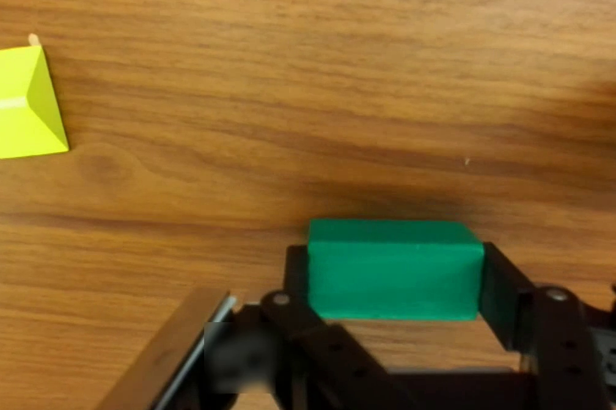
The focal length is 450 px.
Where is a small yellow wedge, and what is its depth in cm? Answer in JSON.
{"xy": [10, 107], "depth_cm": 15.2}
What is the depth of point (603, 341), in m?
0.114
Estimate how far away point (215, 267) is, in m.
0.189
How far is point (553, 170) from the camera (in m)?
0.172
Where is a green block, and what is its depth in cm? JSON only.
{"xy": [394, 280], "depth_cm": 15.2}
